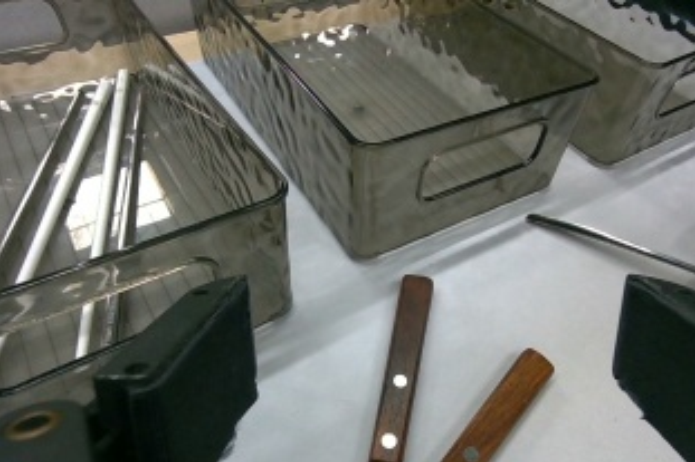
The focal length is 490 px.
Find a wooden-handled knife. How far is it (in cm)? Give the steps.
Pixel: (481, 449)
Edges: (459, 440), (488, 461)
Span in the image = sqrt((488 - 459)**2 + (461 - 440)**2) = 36 px
Physical span ~ 1.4 cm
Distance from the camera = focal length * physical span / span in the image = 490 * 1.4 / 36 = 19.1 cm
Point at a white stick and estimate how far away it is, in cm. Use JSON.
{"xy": [90, 123], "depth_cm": 31.1}
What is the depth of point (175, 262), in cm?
16.9
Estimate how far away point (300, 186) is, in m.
0.288
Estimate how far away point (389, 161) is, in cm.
21.5
